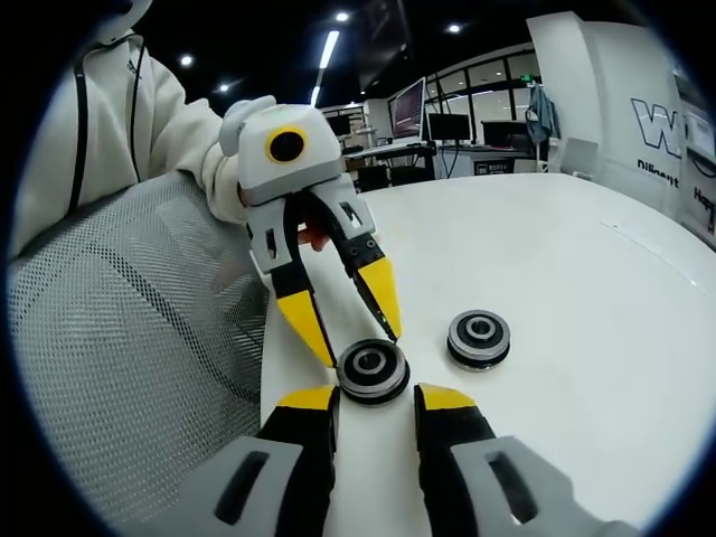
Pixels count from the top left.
Relative to the camera, point column 379, row 71 sits at a depth of sixty-three centimetres.
By my estimate, point column 371, row 112 is four hundred fifty-six centimetres from the camera.
Of the two, point column 512, row 104 and point column 375, row 307, the one nearest the camera is point column 375, row 307.
Behind point column 330, row 154, at a greater camera distance, sits point column 477, row 165, by one hundred sixty-eight centimetres.
Point column 380, row 272 lies at roughly fourteen centimetres from the camera.
